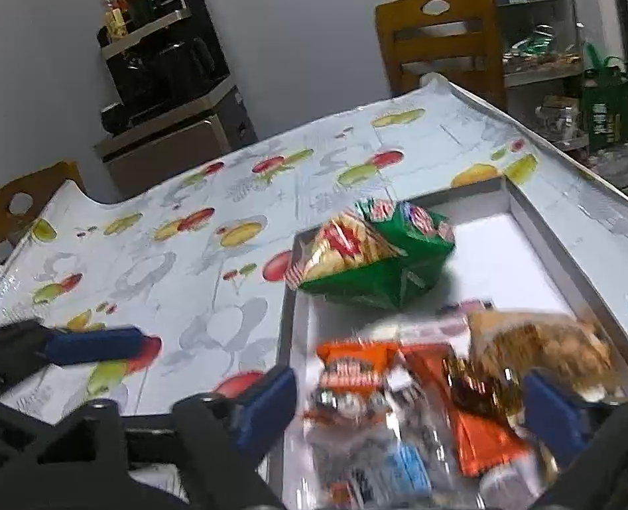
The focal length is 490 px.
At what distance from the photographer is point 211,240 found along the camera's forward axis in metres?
0.624

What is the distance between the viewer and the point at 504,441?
8.23 inches

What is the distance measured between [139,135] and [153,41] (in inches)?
13.97

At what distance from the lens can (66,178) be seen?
936 millimetres

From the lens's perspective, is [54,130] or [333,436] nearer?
[333,436]

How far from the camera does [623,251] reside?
0.972 ft

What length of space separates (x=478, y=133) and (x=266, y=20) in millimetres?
1206

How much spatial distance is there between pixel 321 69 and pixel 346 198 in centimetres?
117.7

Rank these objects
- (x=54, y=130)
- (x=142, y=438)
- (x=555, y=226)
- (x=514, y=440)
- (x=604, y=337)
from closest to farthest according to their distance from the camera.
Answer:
(x=142, y=438), (x=514, y=440), (x=604, y=337), (x=555, y=226), (x=54, y=130)

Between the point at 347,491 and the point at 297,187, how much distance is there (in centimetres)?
48.4

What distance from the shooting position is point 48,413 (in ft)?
1.423

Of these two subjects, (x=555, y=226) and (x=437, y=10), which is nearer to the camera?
(x=555, y=226)

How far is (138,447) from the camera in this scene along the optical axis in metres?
0.084

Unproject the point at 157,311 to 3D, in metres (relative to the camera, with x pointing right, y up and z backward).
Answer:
(-0.172, -0.060, -0.519)

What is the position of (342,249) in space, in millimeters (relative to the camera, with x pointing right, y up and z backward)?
(20, 4, -341)

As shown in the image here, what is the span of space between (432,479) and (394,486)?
0.064ft

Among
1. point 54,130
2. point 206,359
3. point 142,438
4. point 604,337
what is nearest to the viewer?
point 142,438

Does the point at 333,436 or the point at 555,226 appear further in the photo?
the point at 555,226

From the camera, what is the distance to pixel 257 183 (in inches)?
29.08

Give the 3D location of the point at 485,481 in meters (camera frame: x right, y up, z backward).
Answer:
(0.075, -0.105, -0.201)

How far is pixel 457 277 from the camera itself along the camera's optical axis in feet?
1.216

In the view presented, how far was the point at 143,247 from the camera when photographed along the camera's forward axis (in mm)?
704

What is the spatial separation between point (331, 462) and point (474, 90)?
56.76 inches
